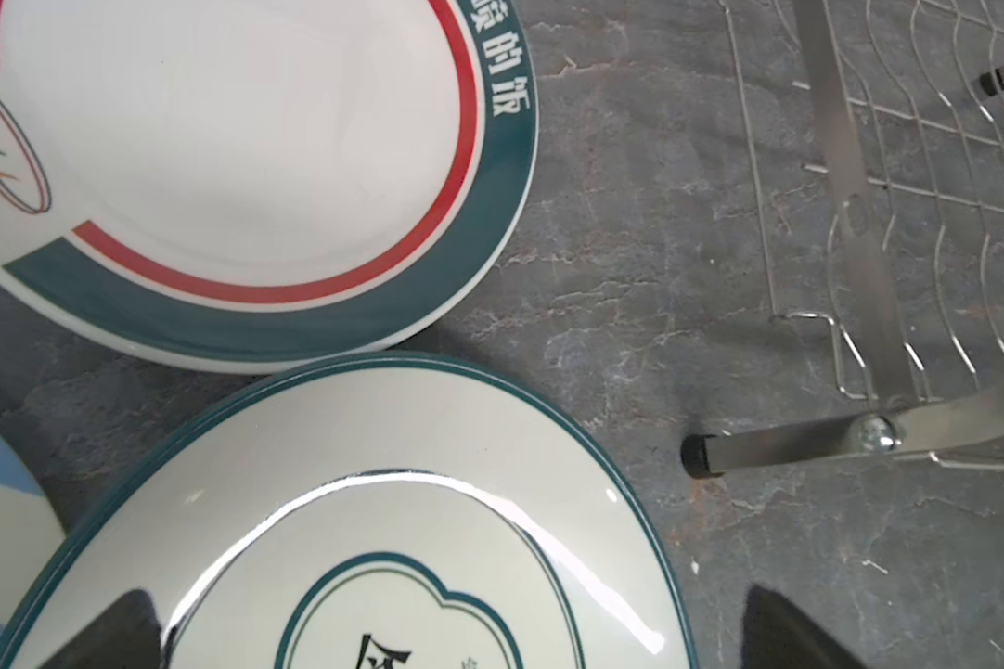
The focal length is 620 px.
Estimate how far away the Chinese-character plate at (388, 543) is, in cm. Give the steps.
Physical span ≈ 18.2 cm
Edges: (41, 583), (674, 583)
Span in pixels = 674 - 41 = 633 px
Depth = focal length * physical span / span in pixels = 620 * 18.2 / 633 = 17.8 cm
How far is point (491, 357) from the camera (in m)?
0.229
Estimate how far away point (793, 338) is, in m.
0.293
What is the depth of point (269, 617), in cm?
17.0
